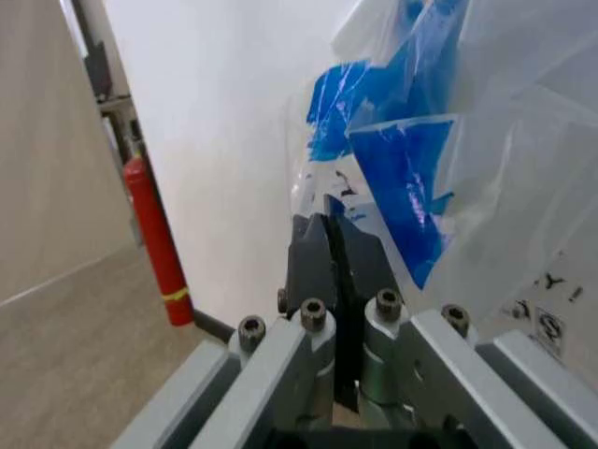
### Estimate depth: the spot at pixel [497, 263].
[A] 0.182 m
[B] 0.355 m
B

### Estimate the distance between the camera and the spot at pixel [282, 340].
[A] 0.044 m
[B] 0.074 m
B

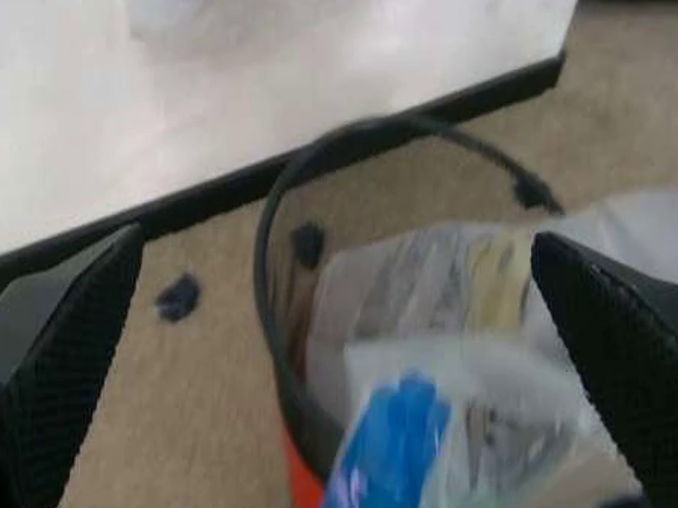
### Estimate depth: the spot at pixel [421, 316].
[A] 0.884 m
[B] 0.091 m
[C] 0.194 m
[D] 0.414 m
D

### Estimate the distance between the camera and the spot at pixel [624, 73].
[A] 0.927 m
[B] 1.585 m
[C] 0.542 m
A

